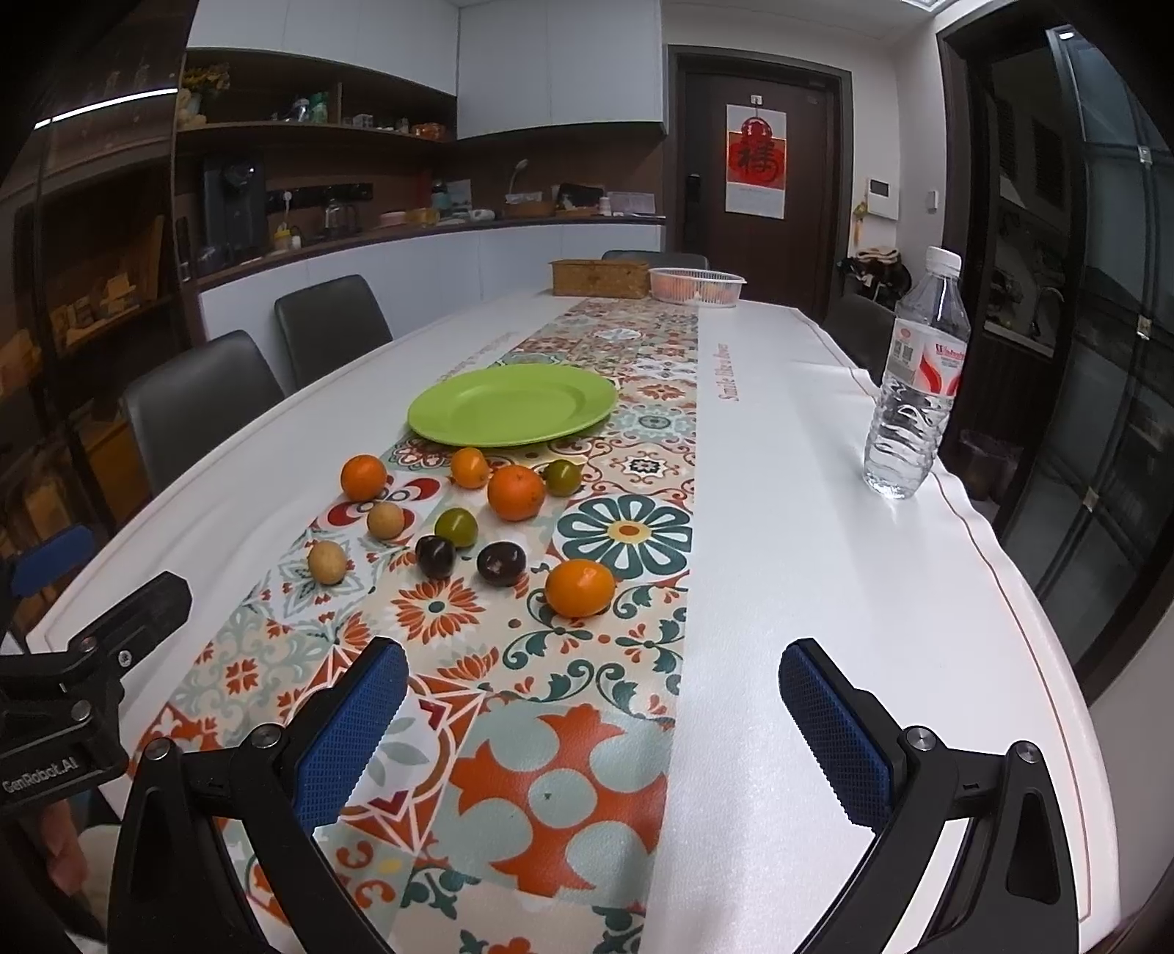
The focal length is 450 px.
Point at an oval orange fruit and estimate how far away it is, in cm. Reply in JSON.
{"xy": [365, 475], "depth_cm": 32.1}
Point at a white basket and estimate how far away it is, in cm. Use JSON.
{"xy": [679, 286], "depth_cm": 102.3}
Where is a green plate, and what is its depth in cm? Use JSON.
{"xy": [507, 405], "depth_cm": 46.9}
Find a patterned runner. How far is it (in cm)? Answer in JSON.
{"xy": [499, 823], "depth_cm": 14.7}
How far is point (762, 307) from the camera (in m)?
1.08
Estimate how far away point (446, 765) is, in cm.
16.7
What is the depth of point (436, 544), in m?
0.26
